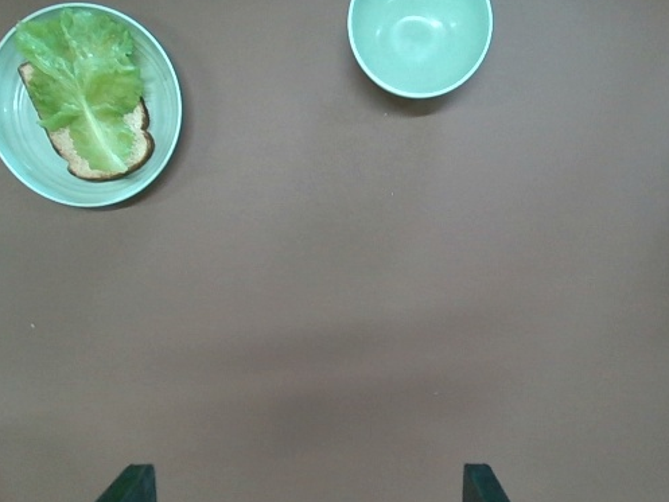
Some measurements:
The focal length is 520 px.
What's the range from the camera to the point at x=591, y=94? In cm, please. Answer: 54.3 cm
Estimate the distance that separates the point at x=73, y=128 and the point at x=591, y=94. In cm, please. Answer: 53.1 cm
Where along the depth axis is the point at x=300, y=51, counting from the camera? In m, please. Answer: 0.548 m
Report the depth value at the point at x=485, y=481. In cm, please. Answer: 13.1 cm
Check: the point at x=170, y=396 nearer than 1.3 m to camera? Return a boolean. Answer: true
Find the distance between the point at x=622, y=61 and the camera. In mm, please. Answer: 540 mm
